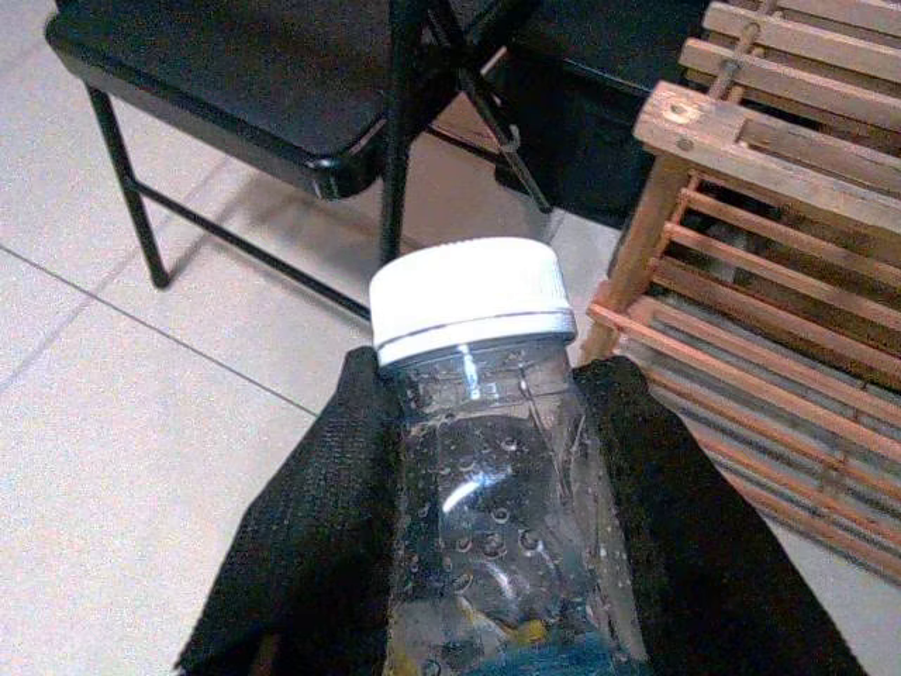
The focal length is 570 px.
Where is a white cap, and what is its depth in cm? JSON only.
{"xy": [493, 288], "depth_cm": 8.0}
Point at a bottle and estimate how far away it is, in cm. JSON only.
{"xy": [511, 585], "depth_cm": 7.6}
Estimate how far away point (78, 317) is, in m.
0.814
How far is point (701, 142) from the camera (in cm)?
28.8
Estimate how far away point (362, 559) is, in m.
0.063
